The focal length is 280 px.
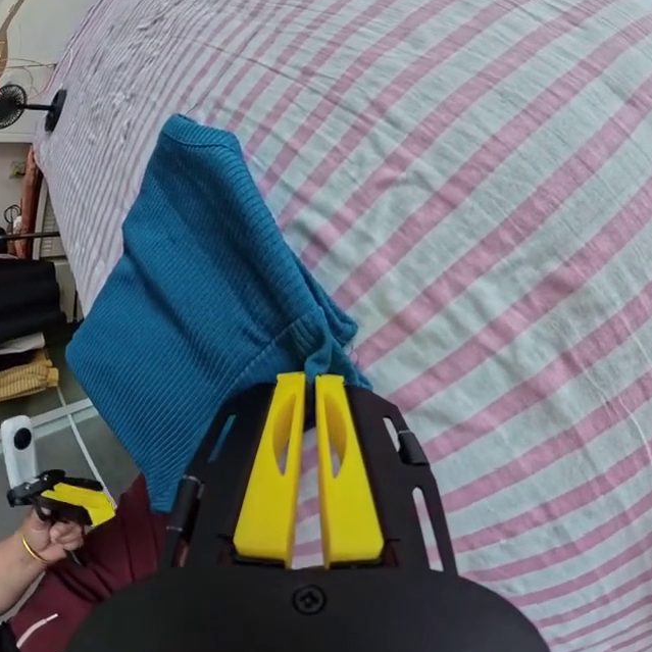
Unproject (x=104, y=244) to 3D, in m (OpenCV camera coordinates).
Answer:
(-0.361, -0.153, 0.385)

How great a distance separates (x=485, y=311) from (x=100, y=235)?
557 millimetres

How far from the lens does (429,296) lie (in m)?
0.18

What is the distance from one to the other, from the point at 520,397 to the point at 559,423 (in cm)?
3.4

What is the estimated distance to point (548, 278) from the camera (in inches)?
5.67

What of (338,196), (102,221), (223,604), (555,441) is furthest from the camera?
(102,221)

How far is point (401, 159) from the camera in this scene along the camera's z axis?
18.0 centimetres

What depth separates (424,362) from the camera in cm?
18.4

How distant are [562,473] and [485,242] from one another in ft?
0.53

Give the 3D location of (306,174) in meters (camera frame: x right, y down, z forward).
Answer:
(-0.014, -0.120, 0.214)

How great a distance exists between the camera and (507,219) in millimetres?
153

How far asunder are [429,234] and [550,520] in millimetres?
223

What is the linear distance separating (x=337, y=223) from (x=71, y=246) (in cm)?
66.0

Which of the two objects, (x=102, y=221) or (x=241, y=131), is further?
(x=102, y=221)

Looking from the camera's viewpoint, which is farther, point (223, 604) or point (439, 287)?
point (439, 287)

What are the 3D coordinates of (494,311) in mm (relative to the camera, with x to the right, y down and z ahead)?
(104, -12, 162)

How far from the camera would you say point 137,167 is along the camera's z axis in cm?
32.2

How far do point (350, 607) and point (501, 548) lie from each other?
216mm

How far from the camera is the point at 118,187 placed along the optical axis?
35.1 centimetres

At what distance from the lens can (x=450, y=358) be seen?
176 mm

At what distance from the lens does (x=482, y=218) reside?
0.16 m

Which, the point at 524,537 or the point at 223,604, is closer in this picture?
the point at 223,604

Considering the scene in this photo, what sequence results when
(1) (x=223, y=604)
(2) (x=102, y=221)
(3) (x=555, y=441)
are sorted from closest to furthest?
(1) (x=223, y=604)
(3) (x=555, y=441)
(2) (x=102, y=221)
